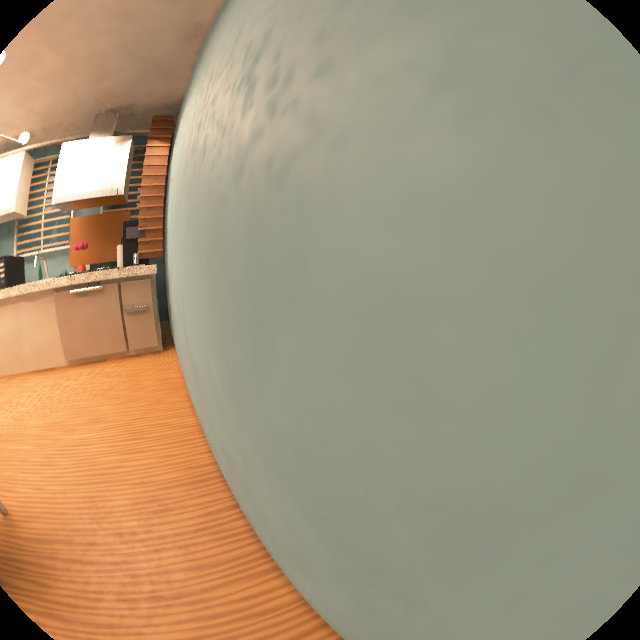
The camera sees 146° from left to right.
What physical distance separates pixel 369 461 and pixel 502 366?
3.86 inches

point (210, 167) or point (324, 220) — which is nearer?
point (324, 220)

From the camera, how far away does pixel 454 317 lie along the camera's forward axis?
0.08 meters

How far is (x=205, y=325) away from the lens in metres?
0.49

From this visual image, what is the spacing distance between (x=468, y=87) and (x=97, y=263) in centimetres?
396.0

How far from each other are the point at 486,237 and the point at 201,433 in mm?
1443

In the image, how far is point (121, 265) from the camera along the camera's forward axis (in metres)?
2.30

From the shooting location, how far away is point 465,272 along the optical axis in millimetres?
78

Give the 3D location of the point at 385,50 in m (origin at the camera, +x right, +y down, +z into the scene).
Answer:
(0.035, -0.142, 0.073)

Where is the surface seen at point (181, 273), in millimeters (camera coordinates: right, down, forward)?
(-540, -181, 866)

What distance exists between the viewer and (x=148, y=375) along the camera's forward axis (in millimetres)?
1751

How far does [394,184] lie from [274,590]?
921mm

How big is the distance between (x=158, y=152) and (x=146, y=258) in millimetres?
1194

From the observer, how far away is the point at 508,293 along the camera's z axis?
0.216 feet

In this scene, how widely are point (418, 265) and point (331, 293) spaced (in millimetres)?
58

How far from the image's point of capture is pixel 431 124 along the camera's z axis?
0.239 ft

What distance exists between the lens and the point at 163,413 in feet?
4.20

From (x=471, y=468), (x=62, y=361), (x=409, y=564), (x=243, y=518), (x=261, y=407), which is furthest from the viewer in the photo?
(x=62, y=361)

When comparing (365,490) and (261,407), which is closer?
(365,490)

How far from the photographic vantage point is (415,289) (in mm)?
97

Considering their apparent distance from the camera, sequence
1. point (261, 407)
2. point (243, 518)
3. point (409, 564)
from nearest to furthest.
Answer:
point (409, 564) < point (261, 407) < point (243, 518)

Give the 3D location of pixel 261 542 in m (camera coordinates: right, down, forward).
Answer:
(-0.197, 0.748, 0.592)

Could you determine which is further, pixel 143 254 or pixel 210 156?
pixel 143 254
